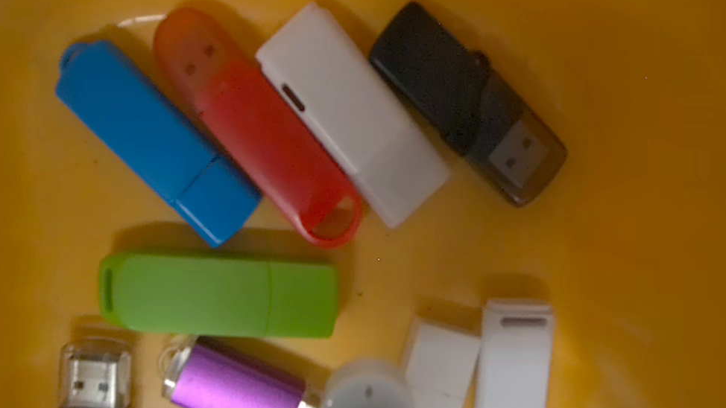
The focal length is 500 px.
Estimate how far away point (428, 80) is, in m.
0.12
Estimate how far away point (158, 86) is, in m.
0.12
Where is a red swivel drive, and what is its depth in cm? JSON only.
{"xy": [223, 84], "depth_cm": 11.2}
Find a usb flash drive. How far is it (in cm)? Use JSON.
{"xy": [491, 128], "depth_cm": 12.0}
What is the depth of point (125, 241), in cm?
12.5
